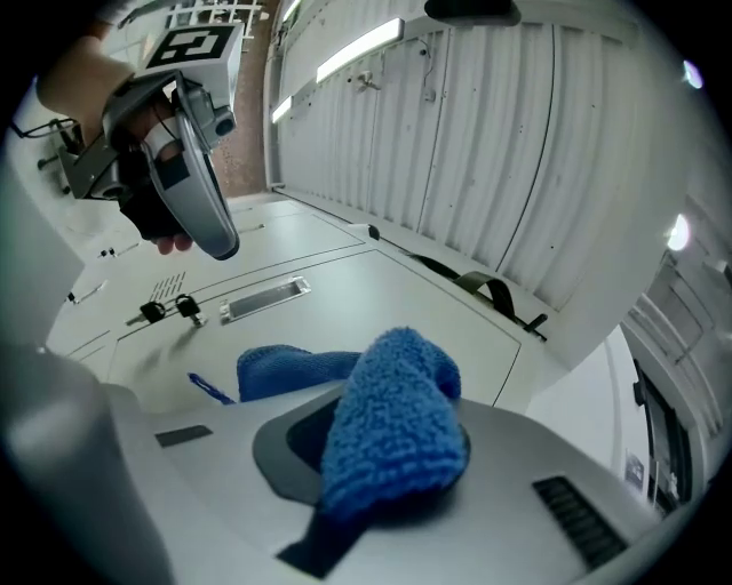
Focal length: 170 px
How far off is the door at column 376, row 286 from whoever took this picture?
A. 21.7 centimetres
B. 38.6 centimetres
A

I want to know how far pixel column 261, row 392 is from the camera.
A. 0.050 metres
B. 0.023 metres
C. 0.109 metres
C

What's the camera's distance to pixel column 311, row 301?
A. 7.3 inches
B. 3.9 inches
A

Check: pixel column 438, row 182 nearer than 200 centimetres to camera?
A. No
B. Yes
B

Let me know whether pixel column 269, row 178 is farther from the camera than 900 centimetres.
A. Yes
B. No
B

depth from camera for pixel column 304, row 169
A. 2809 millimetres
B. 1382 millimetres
A

